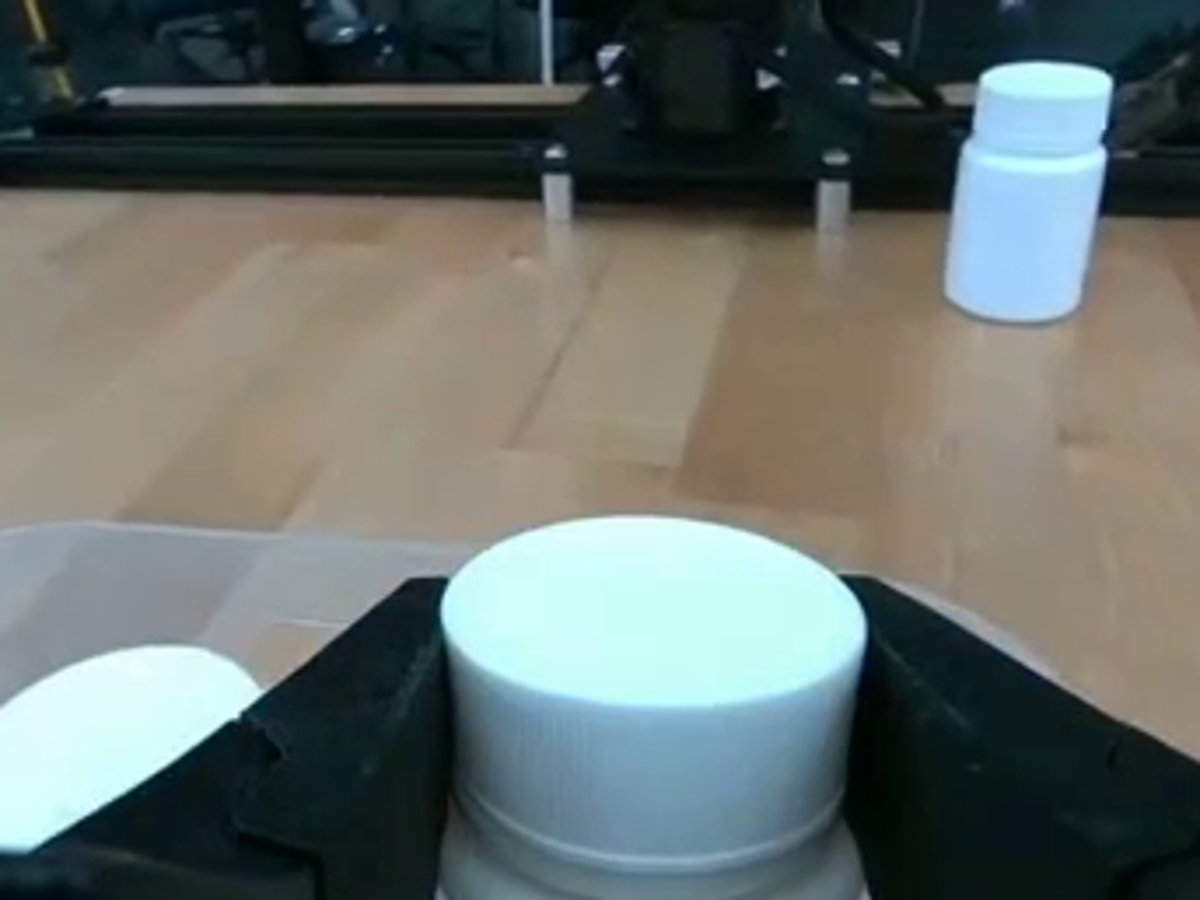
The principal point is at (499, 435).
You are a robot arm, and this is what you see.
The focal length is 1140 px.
1. Relative to the camera, what is the 3D location of the bottle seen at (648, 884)? Give three values in cm along the axes x right, y up, z forward.
(1.1, -3.5, 8.7)
